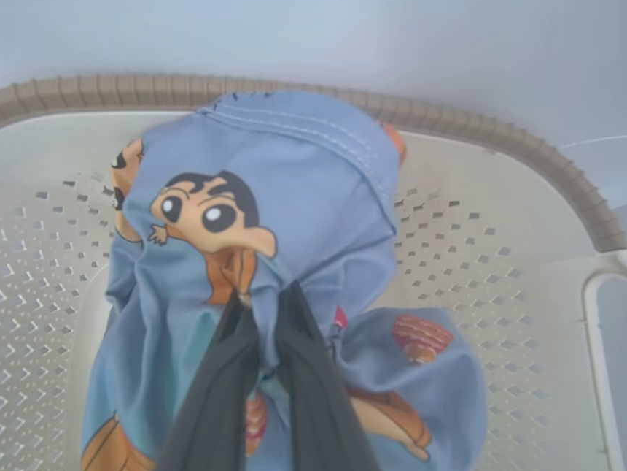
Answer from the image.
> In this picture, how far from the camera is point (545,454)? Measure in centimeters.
17 cm from the camera.
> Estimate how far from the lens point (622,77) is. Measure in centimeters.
It's roughly 15 cm from the lens.
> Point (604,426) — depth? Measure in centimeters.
Around 15 cm.
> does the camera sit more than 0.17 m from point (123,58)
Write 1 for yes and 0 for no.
0
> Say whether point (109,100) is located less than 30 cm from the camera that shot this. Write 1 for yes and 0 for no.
1
